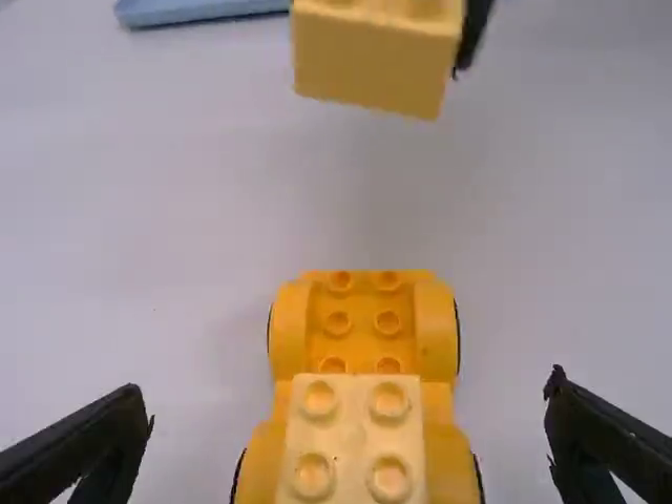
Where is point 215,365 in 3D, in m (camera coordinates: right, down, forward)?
(-0.048, 0.041, 0.152)

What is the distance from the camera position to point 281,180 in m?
0.220

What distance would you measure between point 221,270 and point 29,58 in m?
0.339

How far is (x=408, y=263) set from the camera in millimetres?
176

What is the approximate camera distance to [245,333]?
16.0 centimetres

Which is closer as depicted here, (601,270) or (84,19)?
(601,270)

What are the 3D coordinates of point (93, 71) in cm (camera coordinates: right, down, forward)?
(-20.4, -15.0, 33.0)

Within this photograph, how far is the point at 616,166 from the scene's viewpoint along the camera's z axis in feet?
0.669

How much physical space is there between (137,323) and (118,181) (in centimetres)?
10.5

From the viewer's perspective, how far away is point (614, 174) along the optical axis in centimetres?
20.0

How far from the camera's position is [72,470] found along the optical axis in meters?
0.070

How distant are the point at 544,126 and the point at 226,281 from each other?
19.2 cm

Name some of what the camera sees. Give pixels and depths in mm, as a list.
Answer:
- studs (337, 321): 133 mm
- car (433, 330): 119 mm

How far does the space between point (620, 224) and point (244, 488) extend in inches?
7.16

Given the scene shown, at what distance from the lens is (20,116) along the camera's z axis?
292mm

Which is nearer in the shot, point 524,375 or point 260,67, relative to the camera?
point 524,375

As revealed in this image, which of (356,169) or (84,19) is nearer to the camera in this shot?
(356,169)

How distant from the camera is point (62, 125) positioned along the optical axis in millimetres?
279
